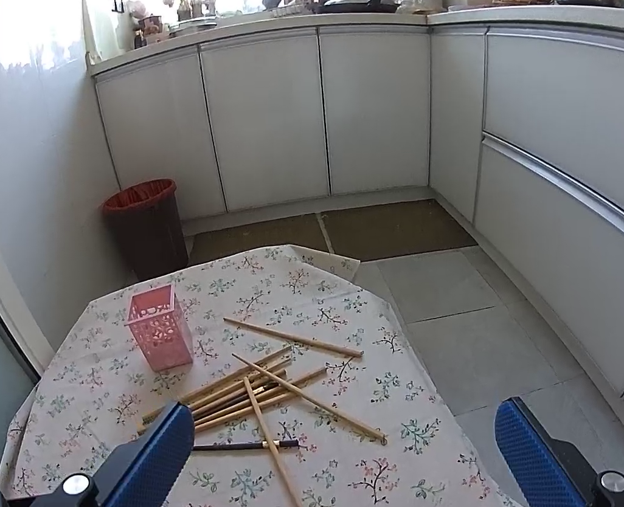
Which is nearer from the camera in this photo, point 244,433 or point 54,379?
point 244,433

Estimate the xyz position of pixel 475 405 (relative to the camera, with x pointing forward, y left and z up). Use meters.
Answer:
(0.681, -0.338, -0.311)

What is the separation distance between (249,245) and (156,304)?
0.83 metres

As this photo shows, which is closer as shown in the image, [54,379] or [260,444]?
[260,444]

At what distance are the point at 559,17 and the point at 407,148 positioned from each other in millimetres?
878

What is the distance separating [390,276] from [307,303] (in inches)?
21.44

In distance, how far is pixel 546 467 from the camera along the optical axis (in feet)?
0.22

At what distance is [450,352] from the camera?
0.82 m

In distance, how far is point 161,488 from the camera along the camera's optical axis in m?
0.08

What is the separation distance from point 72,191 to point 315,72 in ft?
2.87

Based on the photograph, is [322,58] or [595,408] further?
[322,58]

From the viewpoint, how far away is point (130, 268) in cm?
131.4

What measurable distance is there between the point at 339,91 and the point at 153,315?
1.06 meters

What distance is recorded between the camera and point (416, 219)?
139.6 centimetres

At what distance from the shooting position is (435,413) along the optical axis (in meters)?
0.40

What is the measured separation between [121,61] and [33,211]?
2.088 feet

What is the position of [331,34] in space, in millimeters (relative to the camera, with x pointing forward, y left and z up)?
(1137, -50, 761)

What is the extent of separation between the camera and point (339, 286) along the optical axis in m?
0.65

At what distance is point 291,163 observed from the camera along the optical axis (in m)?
1.37

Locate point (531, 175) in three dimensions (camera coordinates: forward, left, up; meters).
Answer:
(0.787, -0.524, 0.206)

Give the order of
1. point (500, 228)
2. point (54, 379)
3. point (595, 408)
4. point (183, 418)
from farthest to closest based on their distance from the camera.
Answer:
point (500, 228), point (595, 408), point (54, 379), point (183, 418)

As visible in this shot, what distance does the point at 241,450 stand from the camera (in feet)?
1.29

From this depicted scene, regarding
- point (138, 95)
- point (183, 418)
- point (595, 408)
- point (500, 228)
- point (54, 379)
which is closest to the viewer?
point (183, 418)
